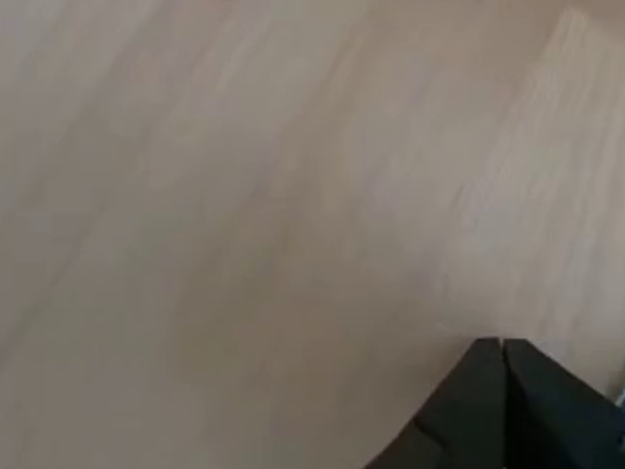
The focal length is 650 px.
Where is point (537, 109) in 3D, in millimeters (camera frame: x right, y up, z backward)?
(36, 20, -99)

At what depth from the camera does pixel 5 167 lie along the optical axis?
10.2 centimetres

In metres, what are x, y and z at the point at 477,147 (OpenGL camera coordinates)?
(0.026, 0.014, -0.099)

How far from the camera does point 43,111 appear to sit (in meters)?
0.102

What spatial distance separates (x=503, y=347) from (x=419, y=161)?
0.032m

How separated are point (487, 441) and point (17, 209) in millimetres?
74

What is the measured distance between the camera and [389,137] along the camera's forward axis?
100mm

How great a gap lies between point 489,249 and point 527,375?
0.023 meters

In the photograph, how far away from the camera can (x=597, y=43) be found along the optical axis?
98 millimetres

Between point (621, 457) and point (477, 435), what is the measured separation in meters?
0.016

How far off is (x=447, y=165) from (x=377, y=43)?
0.021 metres

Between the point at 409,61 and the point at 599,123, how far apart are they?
0.105 feet

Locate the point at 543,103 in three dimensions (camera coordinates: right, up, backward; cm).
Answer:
(3.7, 2.1, -9.9)

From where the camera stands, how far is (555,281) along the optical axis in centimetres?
9.9

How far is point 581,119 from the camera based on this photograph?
0.323ft

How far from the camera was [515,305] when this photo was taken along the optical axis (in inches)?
3.92

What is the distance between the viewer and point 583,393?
0.252 feet

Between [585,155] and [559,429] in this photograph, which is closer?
[559,429]

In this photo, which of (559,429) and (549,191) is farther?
(549,191)

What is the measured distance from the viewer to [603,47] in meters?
0.098
